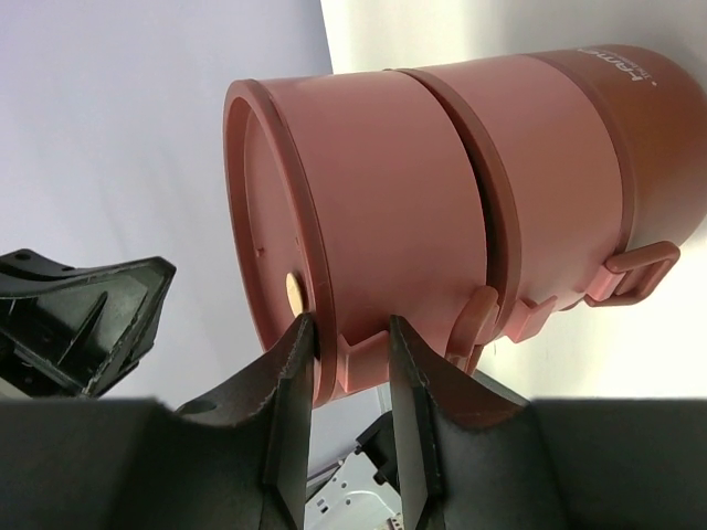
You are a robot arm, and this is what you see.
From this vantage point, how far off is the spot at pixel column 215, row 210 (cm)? 61.7 cm or so.
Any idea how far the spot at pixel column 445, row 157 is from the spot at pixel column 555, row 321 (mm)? Estimated: 280 mm.
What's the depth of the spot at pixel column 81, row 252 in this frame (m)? 0.556 m or so.
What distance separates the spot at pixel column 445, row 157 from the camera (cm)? Roughly 15.2 cm.
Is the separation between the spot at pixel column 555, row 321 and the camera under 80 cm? Yep
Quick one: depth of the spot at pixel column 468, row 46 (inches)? 14.6 in.
